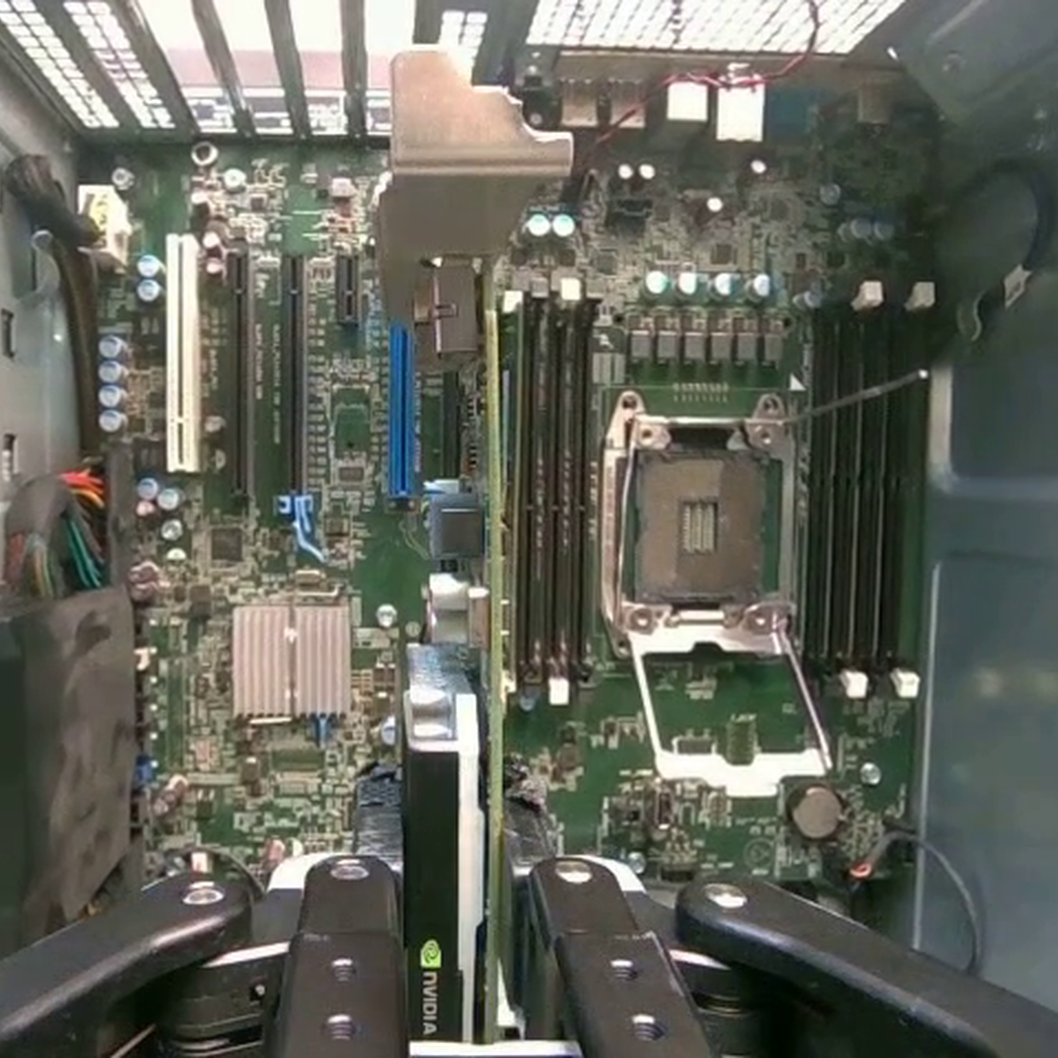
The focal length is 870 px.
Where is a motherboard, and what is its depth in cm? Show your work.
Position in the image: (697, 296)
Edges: (137, 487), (918, 487)
Apparent span = 918 - 137 = 781 px
Physical span ≈ 30.3 cm
Depth = focal length × physical span / apparent span = 870 × 30.3 / 781 = 33.8 cm
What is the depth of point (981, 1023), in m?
0.075
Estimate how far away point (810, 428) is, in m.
0.337
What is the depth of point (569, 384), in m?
0.332
